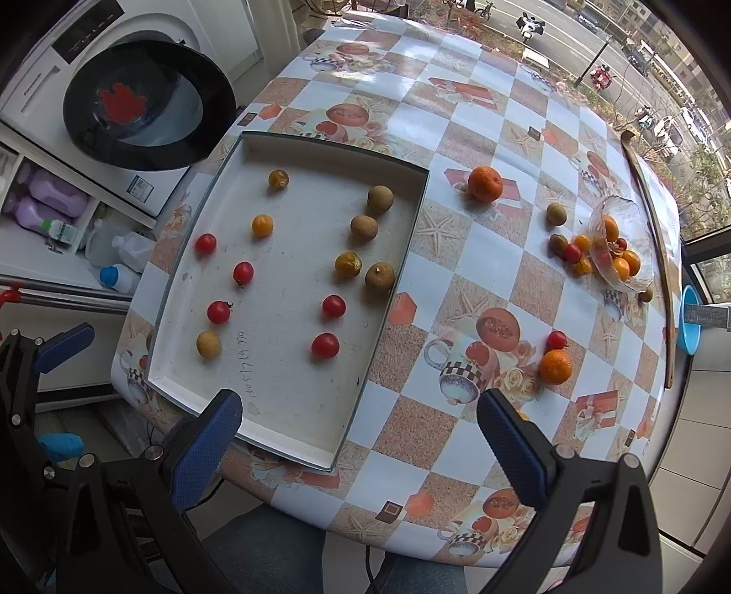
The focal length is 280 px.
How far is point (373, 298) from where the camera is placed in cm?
25.8

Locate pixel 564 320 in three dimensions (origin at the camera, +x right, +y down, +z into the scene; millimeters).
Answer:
(232, 10, 256)

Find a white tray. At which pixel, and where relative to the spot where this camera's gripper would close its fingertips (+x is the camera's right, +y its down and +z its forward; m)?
(293, 439), offset (-0.065, 0.087, 0.119)

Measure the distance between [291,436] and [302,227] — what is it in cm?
20.4

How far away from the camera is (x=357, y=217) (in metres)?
0.246

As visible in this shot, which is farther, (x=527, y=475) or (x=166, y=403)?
(x=166, y=403)

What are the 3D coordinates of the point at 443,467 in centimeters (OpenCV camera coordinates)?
(8.7, 15.8, 24.6)

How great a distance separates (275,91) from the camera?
28.9cm

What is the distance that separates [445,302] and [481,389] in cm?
9.5

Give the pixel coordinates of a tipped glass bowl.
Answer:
[617,215]

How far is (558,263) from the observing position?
26.2 centimetres

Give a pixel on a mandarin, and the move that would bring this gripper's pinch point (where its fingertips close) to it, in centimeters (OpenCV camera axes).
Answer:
(485, 184), offset (12.6, -16.5, 11.1)

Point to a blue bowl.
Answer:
(690, 320)

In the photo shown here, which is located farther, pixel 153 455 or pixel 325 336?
pixel 325 336

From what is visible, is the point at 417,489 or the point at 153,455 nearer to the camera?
the point at 153,455

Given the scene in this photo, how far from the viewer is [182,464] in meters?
0.061

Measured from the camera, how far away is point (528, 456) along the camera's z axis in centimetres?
6.5

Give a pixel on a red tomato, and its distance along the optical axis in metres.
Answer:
[556,339], 0.241 metres

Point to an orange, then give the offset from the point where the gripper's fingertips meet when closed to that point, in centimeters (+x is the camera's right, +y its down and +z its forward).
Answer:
(555, 366), offset (19.5, 1.7, 9.6)

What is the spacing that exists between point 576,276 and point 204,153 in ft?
2.790

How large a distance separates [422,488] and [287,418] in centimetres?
15.6

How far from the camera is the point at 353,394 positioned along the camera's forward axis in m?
0.252

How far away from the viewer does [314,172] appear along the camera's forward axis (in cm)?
27.0
